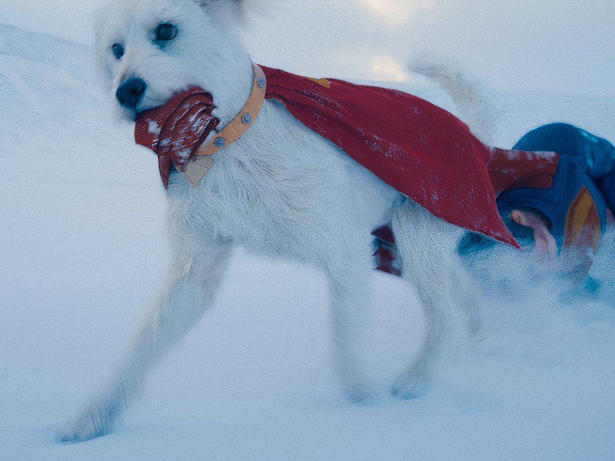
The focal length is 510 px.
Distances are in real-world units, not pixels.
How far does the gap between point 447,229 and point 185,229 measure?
1.79 feet

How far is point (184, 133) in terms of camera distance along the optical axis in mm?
768

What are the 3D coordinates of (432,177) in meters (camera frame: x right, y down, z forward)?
(0.24, -0.10, 1.04)

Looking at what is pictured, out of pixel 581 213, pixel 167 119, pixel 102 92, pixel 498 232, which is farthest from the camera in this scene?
pixel 581 213

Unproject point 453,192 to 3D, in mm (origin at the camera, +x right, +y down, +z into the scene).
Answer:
(288, -77, 1057)

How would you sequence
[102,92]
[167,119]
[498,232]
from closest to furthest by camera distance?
[167,119] < [102,92] < [498,232]

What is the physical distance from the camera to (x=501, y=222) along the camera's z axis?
111cm

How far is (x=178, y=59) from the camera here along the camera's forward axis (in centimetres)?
79

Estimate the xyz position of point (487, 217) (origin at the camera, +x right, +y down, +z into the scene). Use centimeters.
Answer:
(36, -3, 108)

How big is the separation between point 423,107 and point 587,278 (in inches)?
28.8

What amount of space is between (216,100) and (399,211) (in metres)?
0.47

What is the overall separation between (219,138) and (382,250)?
21.7 inches

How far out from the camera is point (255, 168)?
87 cm

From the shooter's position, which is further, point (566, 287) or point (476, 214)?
point (566, 287)

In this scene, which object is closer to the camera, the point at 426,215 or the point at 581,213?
the point at 426,215

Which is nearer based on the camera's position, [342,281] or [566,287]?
[342,281]

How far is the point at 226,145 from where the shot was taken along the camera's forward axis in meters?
0.86

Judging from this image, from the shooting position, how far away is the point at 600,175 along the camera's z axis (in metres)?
1.43

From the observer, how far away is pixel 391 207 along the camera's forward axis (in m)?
1.11

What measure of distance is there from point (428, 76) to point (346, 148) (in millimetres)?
507

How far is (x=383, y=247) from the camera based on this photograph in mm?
1232

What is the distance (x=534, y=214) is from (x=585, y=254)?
16 cm

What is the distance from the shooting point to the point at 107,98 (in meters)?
0.84
